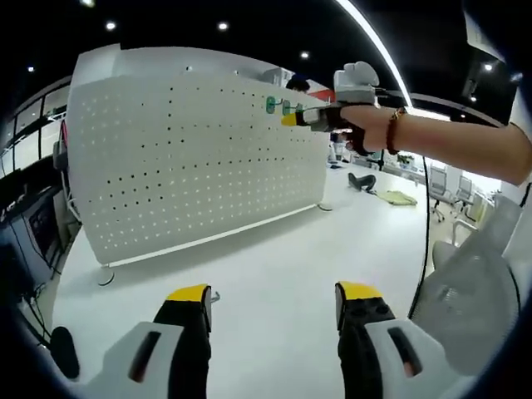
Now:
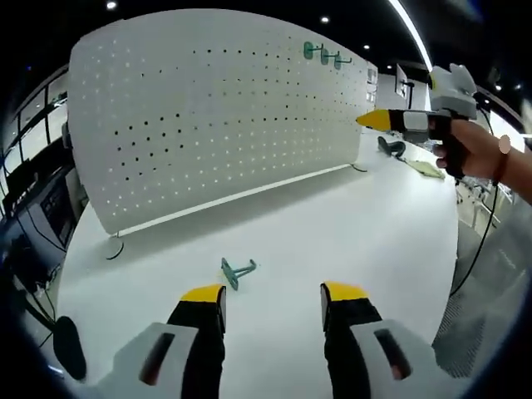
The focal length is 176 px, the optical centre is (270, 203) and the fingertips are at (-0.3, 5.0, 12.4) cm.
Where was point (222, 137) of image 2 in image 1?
[196, 190]
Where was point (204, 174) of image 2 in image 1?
[180, 221]
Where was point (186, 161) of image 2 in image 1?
[166, 210]
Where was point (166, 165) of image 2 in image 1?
[150, 212]
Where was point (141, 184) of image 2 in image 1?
[129, 225]
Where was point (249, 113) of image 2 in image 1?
[219, 169]
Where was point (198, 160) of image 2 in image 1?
[175, 209]
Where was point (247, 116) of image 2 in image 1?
[217, 172]
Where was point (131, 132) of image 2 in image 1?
[121, 183]
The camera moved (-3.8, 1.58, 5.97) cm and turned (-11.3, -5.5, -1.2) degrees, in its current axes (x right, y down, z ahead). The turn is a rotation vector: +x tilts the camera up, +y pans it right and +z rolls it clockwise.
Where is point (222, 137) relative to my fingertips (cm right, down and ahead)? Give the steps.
Match in image 1: (196, 190)
Lens distortion: too large to triangulate
Depth by eye ≈ 27.9 cm
Right of the camera ≈ -8.2 cm
Down from the camera ≈ -11.3 cm
From the fingertips = (right, down, depth) - fingertips = (-8.2, -11.3, 27.9) - (-0.3, 5.0, 12.4) = (-7.9, -16.3, 15.5) cm
Between the fingers? no
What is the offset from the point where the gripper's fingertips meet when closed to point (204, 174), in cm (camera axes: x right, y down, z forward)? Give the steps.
Match in image 1: (180, 221)
Lens distortion: too large to triangulate
Depth by eye ≈ 29.5 cm
Right of the camera ≈ -11.8 cm
Down from the camera ≈ -5.0 cm
From the fingertips = (right, down, depth) - fingertips = (-11.8, -5.0, 29.5) - (-0.3, 5.0, 12.4) = (-11.5, -10.0, 17.1) cm
Between the fingers? no
